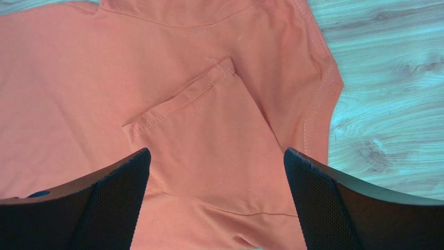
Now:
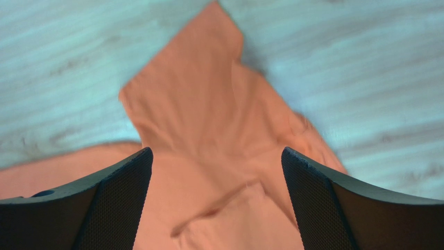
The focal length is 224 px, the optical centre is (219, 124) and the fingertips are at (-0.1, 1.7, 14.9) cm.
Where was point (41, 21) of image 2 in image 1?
out of view
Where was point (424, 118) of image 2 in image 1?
out of view
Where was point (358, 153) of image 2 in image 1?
[346, 33]
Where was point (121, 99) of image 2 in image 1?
out of view
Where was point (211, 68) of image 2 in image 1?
out of view
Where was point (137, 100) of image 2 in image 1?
out of view
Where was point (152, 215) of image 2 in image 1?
[105, 101]
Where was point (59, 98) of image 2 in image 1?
out of view
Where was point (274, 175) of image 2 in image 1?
[247, 49]
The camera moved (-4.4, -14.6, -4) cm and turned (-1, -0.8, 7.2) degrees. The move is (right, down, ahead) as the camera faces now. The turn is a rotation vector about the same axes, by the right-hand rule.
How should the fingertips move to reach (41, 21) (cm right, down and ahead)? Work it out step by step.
Match in image 1: out of view, so can't triangulate
Depth ≈ 25.5 cm
Right of the camera ≈ -20.5 cm
Down from the camera ≈ -11.9 cm
Offset = (right, down, depth) − fingertips = (-20.5, -11.9, 25.5) − (-0.1, 1.7, 14.9) = (-20.4, -13.6, 10.6) cm
Between the fingers? no
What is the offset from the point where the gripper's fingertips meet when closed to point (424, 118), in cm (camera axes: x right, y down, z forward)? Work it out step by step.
Match in image 1: out of view, so can't triangulate
Depth ≈ 24.3 cm
Right of the camera ≈ 22.5 cm
Down from the camera ≈ -0.7 cm
Offset = (right, down, depth) − fingertips = (22.5, -0.7, 24.3) − (-0.1, 1.7, 14.9) = (22.6, -2.4, 9.4) cm
Between the fingers? no
